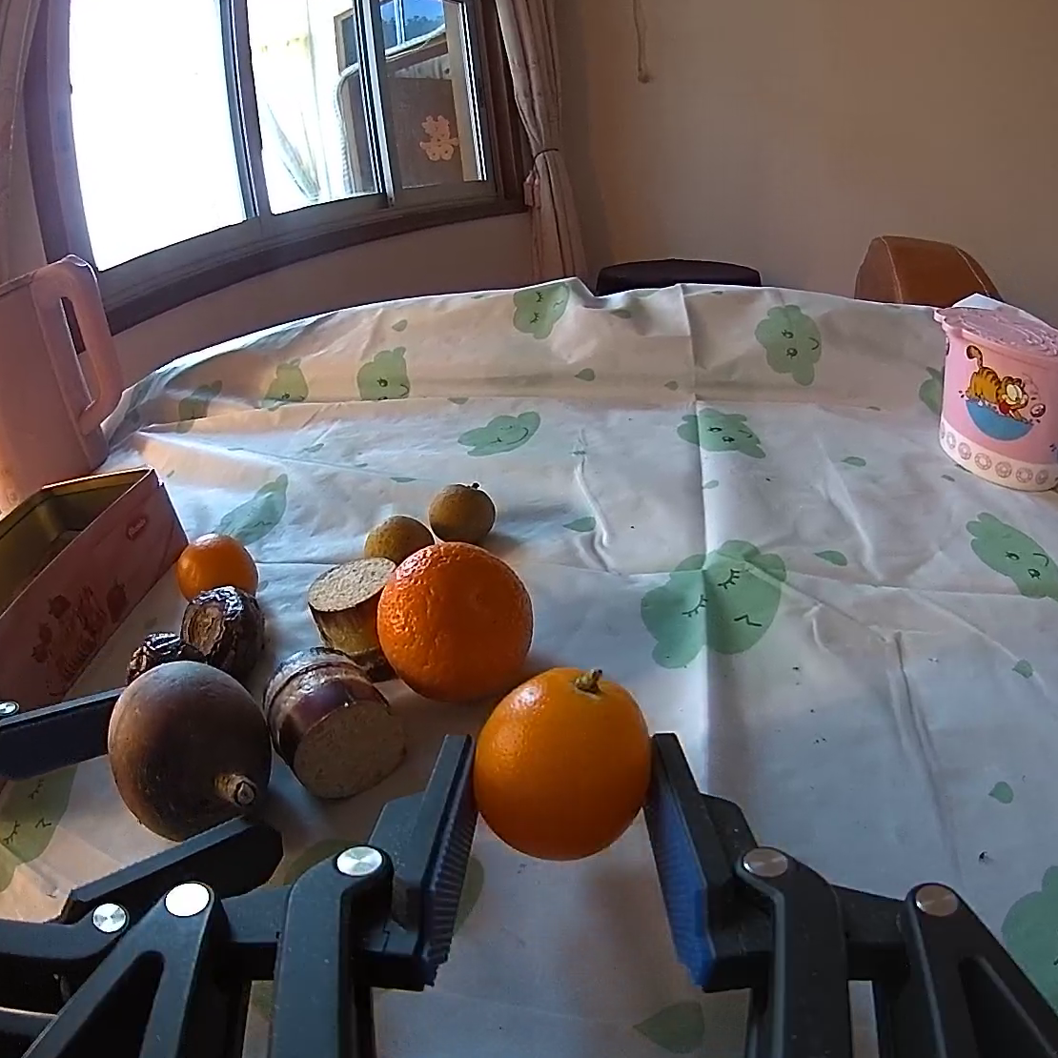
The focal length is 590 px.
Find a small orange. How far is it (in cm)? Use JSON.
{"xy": [213, 562], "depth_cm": 20.6}
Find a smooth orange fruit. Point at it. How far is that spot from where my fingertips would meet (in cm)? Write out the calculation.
Where the fingertips would meet: pixel (560, 759), depth ≈ 12.9 cm
Smooth orange fruit: pixel (561, 751), depth ≈ 10.1 cm
Ahead = object depth - fingertip depth = 10.1 - 12.9 = -2.8 cm
Right of the fingertips ≈ 0.0 cm
Down from the fingertips ≈ -1.0 cm
Total distance = √(ahead² + right² + down²) = √((-2.8)² + 0.0² + (-1.0)²) = 3.0 cm
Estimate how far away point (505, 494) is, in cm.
27.1
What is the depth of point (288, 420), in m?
0.384
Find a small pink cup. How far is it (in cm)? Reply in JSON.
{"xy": [1017, 377], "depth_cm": 21.2}
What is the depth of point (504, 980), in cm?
10.6
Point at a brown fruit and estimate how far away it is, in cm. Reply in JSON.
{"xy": [186, 730], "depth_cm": 11.7}
